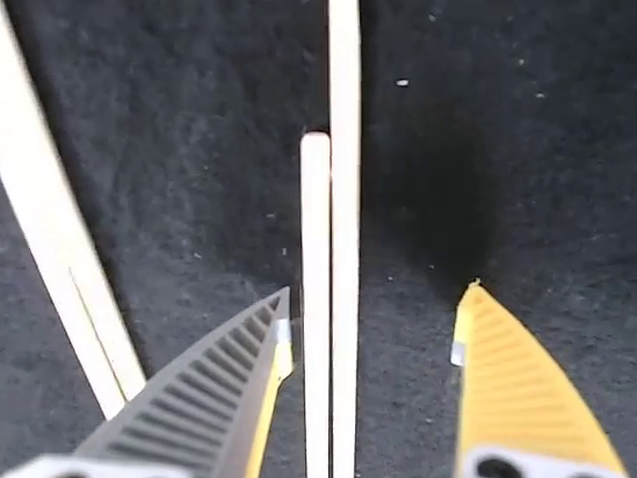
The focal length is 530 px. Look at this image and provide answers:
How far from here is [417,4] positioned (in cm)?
10.1

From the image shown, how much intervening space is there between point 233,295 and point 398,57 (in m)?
0.069

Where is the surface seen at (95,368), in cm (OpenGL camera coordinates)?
(-6.1, -3.5, -14.6)

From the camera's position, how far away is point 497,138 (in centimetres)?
11.0

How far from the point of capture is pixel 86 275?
134mm

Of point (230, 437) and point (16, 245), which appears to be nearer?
point (230, 437)

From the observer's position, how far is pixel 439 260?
12.4 cm

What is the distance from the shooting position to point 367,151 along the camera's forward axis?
115 millimetres

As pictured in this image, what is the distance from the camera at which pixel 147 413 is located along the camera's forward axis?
0.288ft

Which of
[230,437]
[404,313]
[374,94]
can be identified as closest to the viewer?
[230,437]

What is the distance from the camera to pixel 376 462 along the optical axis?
0.503 ft

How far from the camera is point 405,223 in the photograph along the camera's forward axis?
121 mm

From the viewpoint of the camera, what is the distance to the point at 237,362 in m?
0.101

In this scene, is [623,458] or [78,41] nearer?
[78,41]

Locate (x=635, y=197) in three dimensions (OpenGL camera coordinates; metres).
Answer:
(0.068, 0.009, -0.113)

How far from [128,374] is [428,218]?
0.301 feet

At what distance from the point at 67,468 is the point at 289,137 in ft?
0.240

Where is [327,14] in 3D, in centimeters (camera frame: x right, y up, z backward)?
(0.2, 4.5, -10.4)

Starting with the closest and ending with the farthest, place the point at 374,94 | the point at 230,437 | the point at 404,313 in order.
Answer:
the point at 230,437 < the point at 374,94 < the point at 404,313

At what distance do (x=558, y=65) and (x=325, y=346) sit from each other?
0.084m

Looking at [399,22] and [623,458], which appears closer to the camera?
[399,22]

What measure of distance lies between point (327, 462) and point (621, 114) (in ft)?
0.386

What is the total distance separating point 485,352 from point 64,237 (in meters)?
0.101
